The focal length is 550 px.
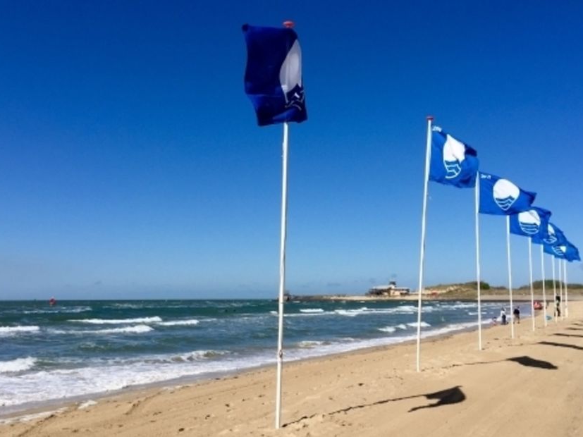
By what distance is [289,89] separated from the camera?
6897 millimetres

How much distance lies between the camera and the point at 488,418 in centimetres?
774

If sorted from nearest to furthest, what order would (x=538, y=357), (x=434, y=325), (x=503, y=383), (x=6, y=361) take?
(x=503, y=383) < (x=538, y=357) < (x=6, y=361) < (x=434, y=325)

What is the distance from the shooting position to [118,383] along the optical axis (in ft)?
45.1

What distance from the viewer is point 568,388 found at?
32.4 feet

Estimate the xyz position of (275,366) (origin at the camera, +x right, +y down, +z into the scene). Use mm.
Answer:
(-490, 4535, 16943)

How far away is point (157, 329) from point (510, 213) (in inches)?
1036

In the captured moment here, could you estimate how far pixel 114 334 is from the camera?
31.4 m

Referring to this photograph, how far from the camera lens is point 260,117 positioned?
6776mm

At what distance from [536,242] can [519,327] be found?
10.2 meters

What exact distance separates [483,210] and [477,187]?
708mm

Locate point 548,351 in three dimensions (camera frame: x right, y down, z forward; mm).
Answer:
(7696, 3982, 16191)

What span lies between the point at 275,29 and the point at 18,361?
51.7 ft

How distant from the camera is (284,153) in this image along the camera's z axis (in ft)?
23.0

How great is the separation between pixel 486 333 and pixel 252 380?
725 inches

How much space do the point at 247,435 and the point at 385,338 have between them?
2236 centimetres

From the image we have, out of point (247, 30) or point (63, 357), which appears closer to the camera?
point (247, 30)

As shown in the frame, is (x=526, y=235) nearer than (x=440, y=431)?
No

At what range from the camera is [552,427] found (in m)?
7.22

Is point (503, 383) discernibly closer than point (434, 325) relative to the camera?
Yes

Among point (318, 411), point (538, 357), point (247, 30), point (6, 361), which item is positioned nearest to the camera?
point (247, 30)

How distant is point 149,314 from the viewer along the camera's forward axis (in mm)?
64561

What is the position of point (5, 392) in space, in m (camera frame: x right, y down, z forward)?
(-6.32, 3.87, 12.48)
